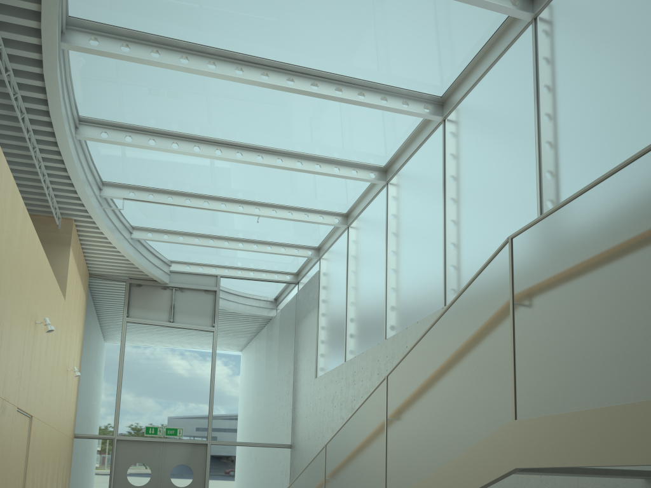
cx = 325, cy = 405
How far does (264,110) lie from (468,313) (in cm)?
527

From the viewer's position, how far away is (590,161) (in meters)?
4.53

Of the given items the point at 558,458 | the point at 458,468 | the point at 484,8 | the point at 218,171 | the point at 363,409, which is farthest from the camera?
the point at 218,171

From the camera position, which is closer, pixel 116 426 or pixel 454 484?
pixel 454 484

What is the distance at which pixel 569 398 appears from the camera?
244 centimetres

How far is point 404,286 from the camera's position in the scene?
773 centimetres

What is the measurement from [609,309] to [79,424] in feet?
36.6

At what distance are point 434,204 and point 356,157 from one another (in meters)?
1.89

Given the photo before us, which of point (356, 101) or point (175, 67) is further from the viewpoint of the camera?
point (356, 101)

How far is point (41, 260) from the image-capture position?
6.72 metres

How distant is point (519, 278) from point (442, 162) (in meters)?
4.76

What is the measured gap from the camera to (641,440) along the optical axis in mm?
2052

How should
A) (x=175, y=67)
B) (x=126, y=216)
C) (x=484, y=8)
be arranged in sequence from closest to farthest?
(x=484, y=8)
(x=175, y=67)
(x=126, y=216)

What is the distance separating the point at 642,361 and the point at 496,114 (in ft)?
15.9

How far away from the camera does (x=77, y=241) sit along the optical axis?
962 centimetres

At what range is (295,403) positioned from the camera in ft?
41.7

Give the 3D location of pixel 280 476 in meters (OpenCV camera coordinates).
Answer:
(-1.06, 1.67, 12.63)

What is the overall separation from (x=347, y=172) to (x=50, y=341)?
201 inches

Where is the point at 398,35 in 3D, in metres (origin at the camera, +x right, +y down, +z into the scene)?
(0.78, -3.99, 5.82)

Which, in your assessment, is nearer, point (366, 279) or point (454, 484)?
point (454, 484)

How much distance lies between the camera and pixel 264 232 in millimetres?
10905

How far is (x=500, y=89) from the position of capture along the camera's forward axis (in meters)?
5.84

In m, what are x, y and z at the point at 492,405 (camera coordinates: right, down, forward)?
(0.92, 0.00, 2.98)
